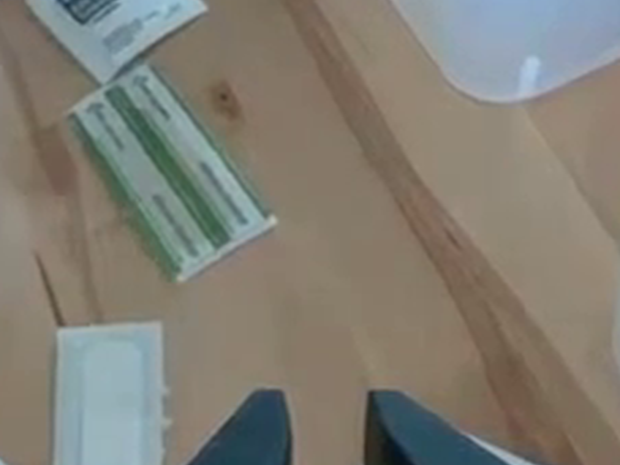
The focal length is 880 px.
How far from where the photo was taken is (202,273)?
0.293m

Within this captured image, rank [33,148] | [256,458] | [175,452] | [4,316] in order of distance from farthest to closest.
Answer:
[33,148], [4,316], [175,452], [256,458]

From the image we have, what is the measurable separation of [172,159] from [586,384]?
158 millimetres

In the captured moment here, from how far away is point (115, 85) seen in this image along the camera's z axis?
335 millimetres

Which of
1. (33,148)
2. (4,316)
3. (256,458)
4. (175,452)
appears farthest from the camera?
(33,148)

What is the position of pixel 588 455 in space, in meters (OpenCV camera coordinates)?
(0.079, 0.064, 0.253)

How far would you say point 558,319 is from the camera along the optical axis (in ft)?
0.898

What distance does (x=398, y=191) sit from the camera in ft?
0.988

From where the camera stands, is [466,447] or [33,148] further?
[33,148]

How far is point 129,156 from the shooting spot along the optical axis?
0.319 m

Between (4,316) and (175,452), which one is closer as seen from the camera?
(175,452)

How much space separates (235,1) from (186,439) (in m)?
0.174

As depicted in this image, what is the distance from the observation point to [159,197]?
1.015ft

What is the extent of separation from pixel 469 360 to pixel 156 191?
122mm

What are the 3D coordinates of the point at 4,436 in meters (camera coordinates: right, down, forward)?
(-0.097, 0.065, 0.273)

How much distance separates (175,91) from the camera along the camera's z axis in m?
0.331

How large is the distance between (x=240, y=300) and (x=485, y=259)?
0.261ft

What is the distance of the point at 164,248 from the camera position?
299 millimetres

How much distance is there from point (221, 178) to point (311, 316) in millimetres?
62

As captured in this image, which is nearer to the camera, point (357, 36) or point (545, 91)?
point (545, 91)

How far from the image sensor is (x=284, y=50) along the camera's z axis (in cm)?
33.5

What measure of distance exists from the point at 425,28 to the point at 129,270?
131 millimetres

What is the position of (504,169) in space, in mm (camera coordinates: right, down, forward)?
(64, -20, 301)
